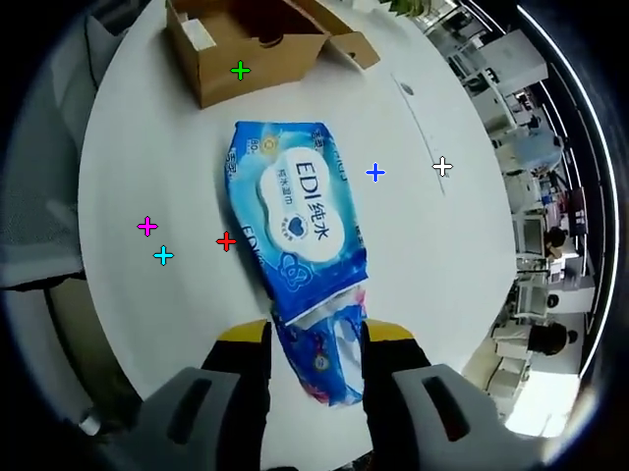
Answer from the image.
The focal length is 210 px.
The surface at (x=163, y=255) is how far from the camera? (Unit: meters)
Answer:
0.165 m
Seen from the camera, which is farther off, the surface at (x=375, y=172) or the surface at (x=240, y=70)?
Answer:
the surface at (x=375, y=172)
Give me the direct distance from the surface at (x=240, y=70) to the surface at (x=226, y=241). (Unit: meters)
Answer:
0.186 m
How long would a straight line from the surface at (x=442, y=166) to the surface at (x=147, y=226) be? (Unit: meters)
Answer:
0.491 m
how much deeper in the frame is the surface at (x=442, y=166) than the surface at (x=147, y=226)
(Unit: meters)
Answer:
0.195 m
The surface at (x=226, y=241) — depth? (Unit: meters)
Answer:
0.193 m
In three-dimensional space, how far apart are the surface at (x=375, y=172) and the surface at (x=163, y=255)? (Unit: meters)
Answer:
0.282 m
